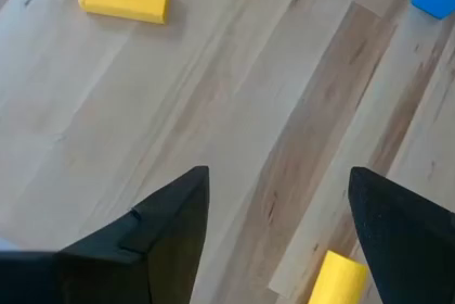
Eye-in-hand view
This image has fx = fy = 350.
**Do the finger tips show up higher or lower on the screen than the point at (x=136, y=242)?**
higher

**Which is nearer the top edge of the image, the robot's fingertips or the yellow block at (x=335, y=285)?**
the robot's fingertips

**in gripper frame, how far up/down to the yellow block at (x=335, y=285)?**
122 mm down

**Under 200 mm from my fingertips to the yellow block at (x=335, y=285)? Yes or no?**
yes

